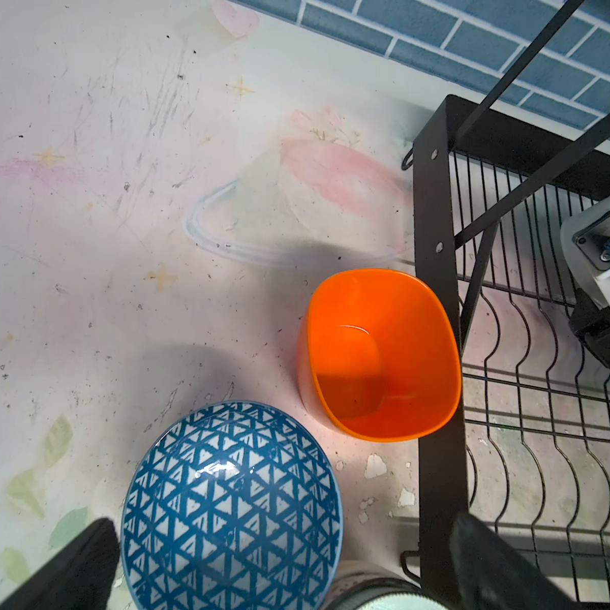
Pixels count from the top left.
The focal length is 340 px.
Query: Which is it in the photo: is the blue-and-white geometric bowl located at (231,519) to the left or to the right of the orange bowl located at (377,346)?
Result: left
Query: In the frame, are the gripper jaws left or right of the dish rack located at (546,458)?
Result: left
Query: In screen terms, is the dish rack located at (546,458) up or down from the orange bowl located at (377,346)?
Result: down
